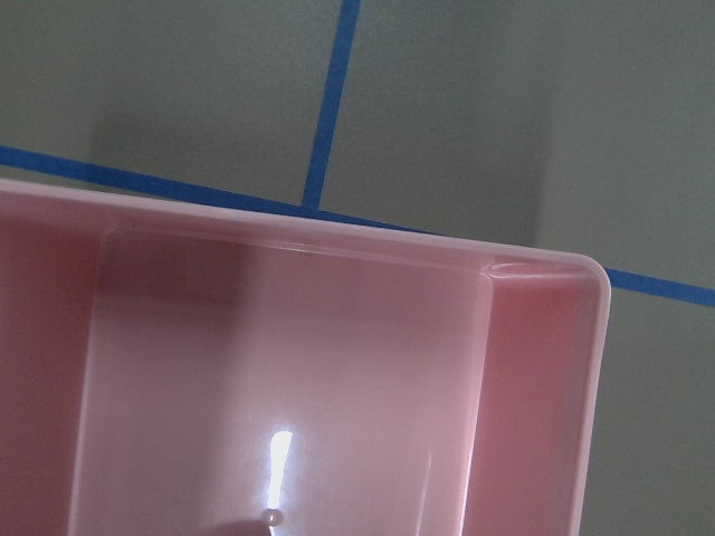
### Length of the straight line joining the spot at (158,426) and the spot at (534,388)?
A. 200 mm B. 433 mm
A.

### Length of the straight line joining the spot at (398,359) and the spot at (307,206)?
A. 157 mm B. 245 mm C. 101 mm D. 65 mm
C.

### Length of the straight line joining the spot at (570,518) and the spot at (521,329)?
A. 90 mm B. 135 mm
A.

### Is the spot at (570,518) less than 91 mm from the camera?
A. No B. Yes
A.

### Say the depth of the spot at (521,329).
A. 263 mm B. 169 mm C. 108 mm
A.

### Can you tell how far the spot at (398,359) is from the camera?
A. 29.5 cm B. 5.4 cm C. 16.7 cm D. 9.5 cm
A.

